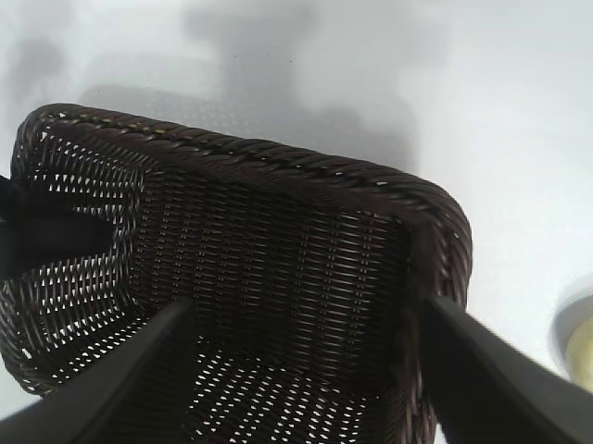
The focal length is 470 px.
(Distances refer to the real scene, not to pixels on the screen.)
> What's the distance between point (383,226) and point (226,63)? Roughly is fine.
roughly 179 mm
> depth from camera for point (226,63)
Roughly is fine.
roughly 379 mm
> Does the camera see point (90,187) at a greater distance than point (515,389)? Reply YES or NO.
YES
